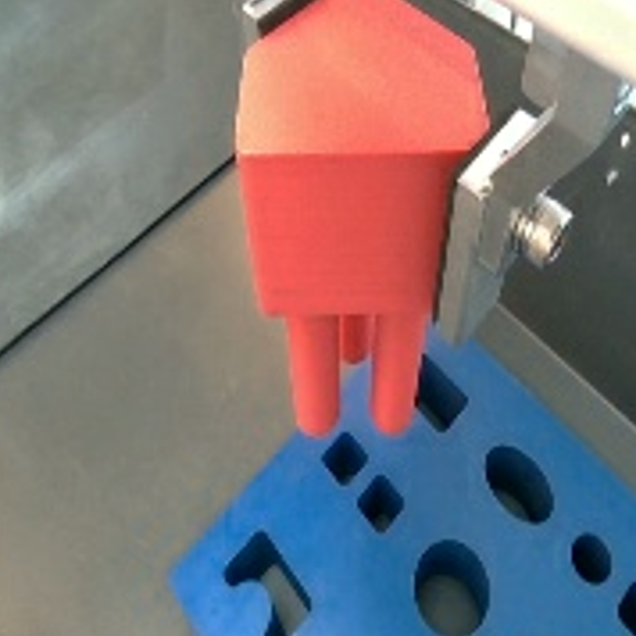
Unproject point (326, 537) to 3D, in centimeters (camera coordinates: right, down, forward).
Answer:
(0.6, 9.9, 33.2)

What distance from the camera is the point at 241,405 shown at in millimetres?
440

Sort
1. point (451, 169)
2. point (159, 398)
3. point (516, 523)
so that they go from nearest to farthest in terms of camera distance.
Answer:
point (451, 169) → point (516, 523) → point (159, 398)

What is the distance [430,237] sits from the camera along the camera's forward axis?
0.12m

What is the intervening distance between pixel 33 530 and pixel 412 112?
1.305 ft

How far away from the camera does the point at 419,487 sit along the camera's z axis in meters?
0.34

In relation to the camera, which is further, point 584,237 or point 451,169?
point 584,237

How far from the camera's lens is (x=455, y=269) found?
0.389 ft

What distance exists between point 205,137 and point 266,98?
472mm

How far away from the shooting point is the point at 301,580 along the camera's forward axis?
0.32 metres

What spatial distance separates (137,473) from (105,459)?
0.096ft

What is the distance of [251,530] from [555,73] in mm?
289

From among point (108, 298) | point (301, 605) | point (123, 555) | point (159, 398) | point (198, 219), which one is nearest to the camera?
point (301, 605)

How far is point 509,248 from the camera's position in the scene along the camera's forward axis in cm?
11.0

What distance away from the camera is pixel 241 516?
344 mm

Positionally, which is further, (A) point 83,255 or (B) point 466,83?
(A) point 83,255

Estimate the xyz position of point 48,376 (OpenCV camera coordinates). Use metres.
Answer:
(-0.223, 0.037, 0.470)

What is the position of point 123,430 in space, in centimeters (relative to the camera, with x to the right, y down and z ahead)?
(-15.2, 6.6, 44.0)

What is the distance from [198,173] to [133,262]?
0.09 meters

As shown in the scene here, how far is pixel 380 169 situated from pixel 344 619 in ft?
0.81

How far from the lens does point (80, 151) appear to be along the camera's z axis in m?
0.53

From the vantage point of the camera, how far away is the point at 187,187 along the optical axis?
55.0 centimetres

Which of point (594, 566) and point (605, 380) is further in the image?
point (605, 380)
